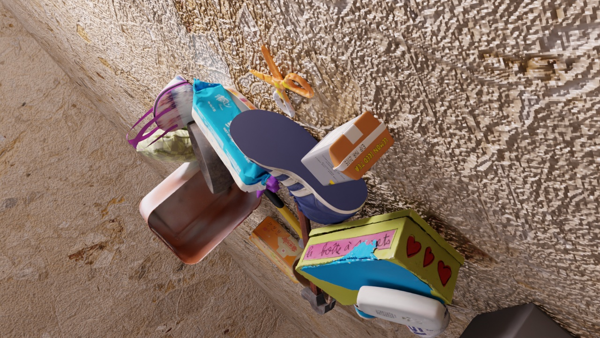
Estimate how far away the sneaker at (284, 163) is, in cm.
68.1
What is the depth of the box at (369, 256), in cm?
62.8
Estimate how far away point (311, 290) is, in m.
0.89
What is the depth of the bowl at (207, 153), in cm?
92.2
